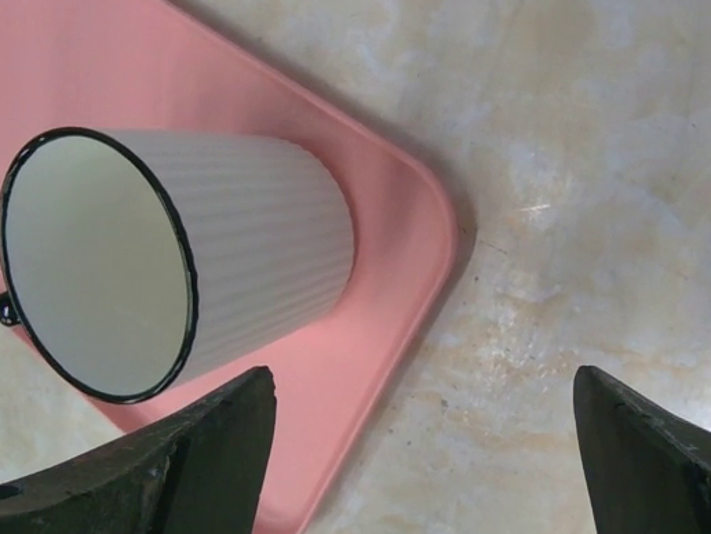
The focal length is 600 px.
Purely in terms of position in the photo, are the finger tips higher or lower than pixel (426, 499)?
The finger tips are higher in the photo.
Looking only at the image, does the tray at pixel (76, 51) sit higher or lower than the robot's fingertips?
The tray at pixel (76, 51) is higher in the image.
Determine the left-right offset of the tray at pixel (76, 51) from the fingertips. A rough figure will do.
Around 18 centimetres to the left.
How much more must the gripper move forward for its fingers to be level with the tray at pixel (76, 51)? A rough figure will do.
The tray at pixel (76, 51) is 21 centimetres ahead.
